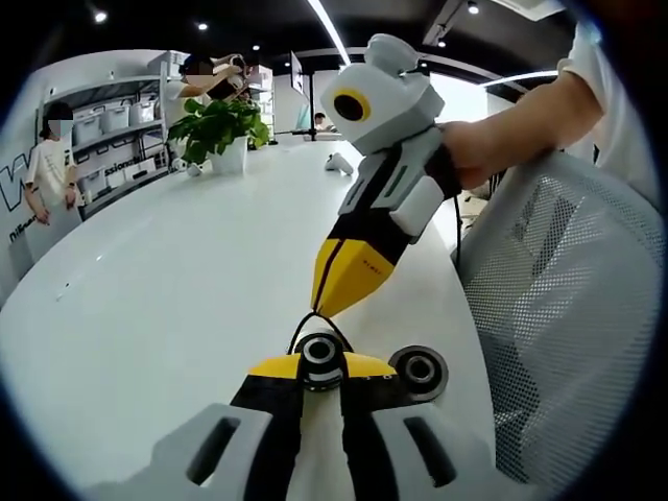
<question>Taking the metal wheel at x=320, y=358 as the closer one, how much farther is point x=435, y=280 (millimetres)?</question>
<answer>95</answer>
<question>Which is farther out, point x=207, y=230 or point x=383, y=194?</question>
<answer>point x=207, y=230</answer>
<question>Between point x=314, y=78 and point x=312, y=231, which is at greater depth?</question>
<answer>point x=314, y=78</answer>
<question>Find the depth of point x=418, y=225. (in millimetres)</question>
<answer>110</answer>
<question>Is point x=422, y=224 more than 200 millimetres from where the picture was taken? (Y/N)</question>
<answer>N</answer>
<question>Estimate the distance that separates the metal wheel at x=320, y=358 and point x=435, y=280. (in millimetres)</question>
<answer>155</answer>
